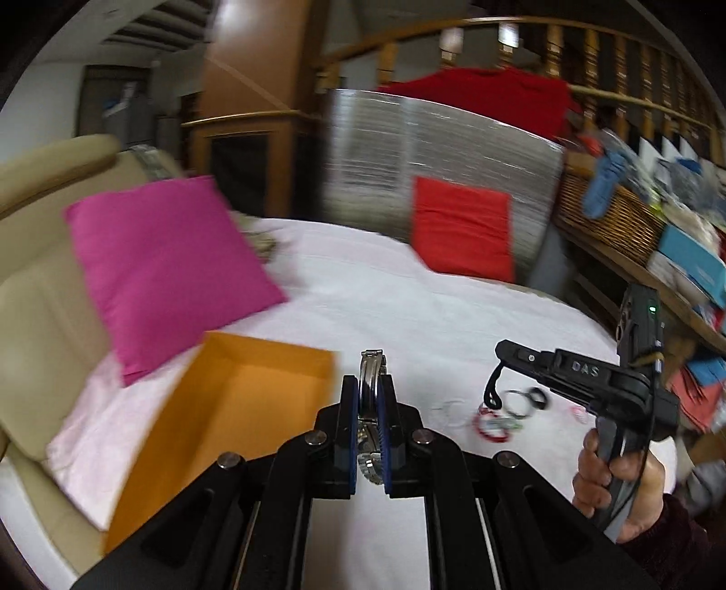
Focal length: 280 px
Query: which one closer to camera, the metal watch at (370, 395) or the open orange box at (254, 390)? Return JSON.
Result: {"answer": "metal watch"}
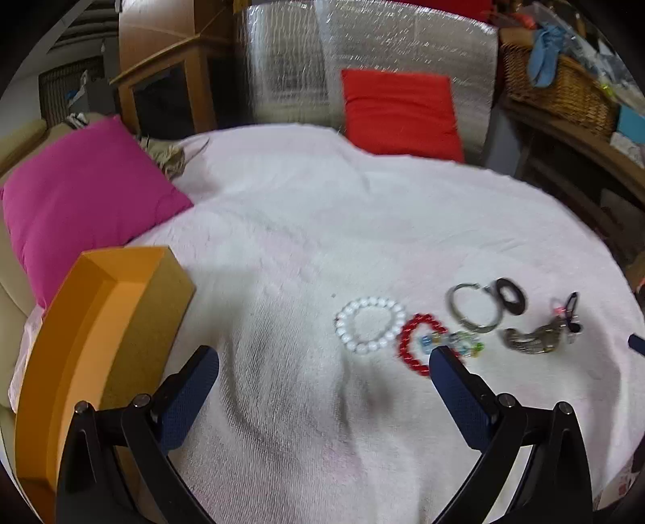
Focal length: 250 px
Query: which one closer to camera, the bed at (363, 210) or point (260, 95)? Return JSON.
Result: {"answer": "bed at (363, 210)"}
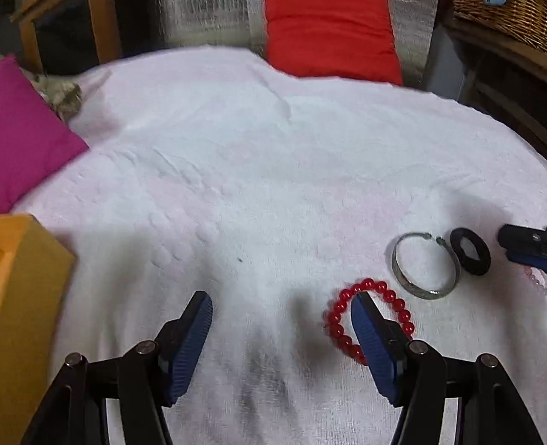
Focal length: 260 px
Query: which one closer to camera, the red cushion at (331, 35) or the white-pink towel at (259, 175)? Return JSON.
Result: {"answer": "white-pink towel"}
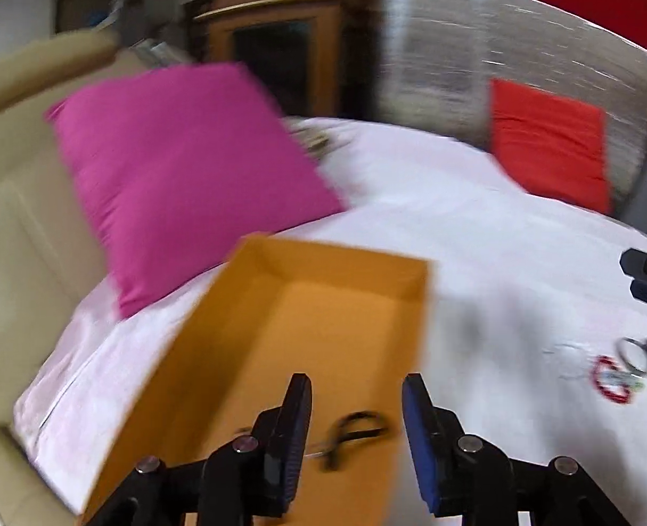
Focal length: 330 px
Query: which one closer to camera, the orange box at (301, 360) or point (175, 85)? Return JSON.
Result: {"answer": "orange box at (301, 360)"}
